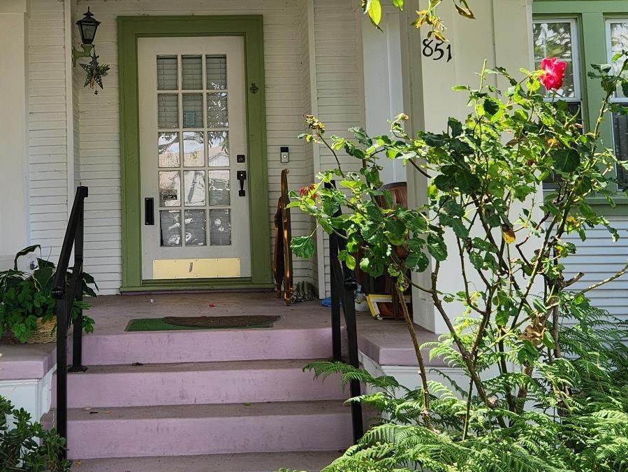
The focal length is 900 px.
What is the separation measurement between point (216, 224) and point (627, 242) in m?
3.46

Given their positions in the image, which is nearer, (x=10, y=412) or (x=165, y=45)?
(x=10, y=412)

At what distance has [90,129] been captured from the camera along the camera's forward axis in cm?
752

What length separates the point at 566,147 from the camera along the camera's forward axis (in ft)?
11.0

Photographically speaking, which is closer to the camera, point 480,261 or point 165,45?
point 480,261

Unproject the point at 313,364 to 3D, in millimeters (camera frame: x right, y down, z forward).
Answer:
(-11, 516, 3789)

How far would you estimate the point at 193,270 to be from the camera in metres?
7.74

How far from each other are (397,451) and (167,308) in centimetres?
374

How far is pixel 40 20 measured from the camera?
22.7ft

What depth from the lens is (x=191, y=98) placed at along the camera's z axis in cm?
770

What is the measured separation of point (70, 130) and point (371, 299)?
269 centimetres

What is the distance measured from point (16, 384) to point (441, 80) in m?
2.94

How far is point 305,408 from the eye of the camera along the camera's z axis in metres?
5.29

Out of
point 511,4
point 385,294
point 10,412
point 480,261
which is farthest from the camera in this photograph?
point 385,294

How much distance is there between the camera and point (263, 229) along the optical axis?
25.4 ft

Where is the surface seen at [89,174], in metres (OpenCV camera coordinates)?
(-1.90, -0.52, 7.52)

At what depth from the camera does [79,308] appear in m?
5.35

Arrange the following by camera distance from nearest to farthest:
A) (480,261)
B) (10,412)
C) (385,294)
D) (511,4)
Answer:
(480,261) → (10,412) → (511,4) → (385,294)

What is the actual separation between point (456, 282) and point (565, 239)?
1802 millimetres

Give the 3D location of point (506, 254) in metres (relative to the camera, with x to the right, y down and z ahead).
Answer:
(0.82, 0.07, 4.06)

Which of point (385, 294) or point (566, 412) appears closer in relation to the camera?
point (566, 412)

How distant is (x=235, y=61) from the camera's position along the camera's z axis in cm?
774

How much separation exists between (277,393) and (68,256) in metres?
1.47
